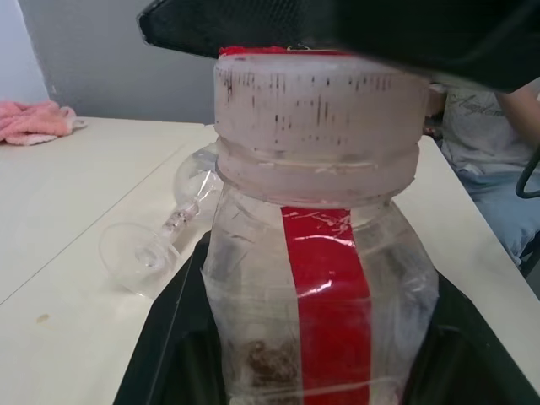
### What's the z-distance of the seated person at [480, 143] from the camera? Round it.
94cm

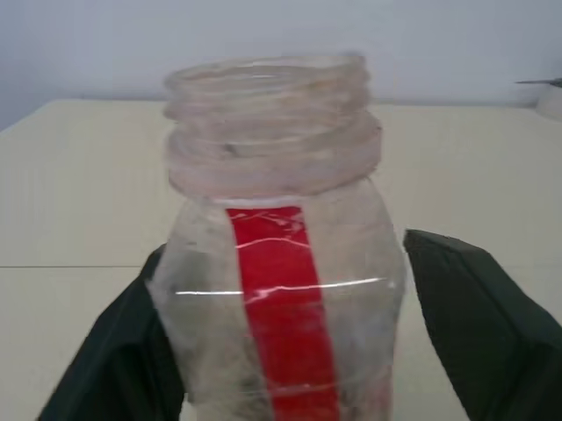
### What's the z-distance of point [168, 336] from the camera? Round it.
7cm

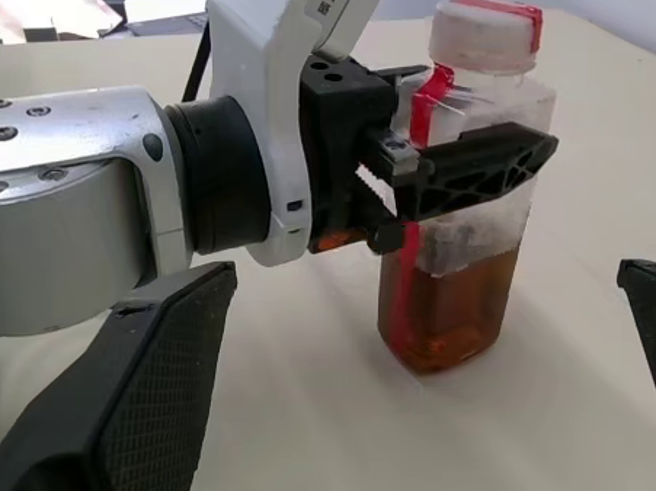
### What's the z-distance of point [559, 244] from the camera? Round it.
34cm

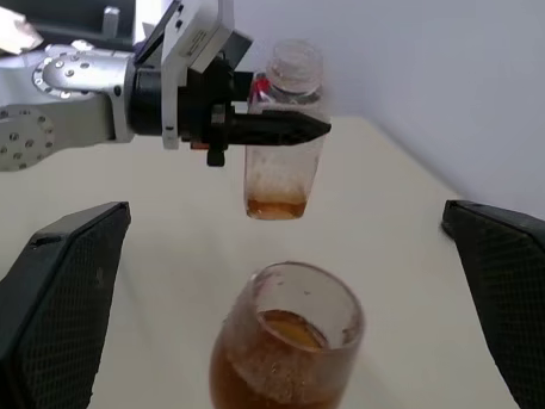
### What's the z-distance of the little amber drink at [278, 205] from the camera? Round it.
39cm

